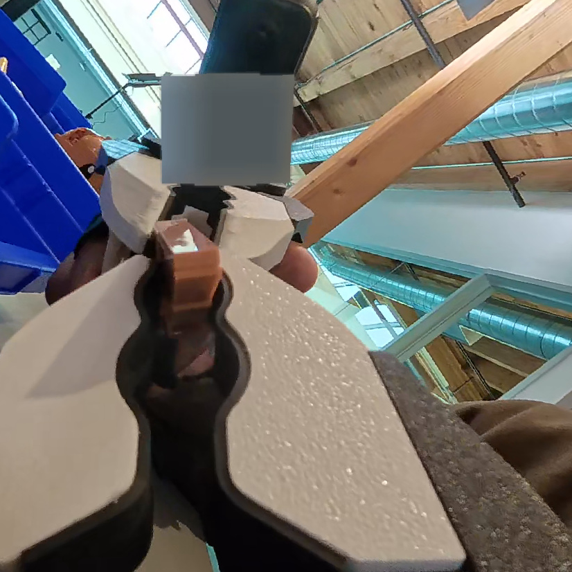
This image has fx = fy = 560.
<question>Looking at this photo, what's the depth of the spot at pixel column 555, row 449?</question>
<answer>39.7cm</answer>
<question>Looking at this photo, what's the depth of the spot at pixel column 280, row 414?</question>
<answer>8.3cm</answer>
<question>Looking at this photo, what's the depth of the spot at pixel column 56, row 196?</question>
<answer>37.8cm</answer>
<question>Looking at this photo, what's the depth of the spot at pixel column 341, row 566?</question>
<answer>6.4cm</answer>
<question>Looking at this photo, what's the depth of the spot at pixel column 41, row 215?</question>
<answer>37.1cm</answer>
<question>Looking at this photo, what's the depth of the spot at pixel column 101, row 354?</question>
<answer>9.0cm</answer>
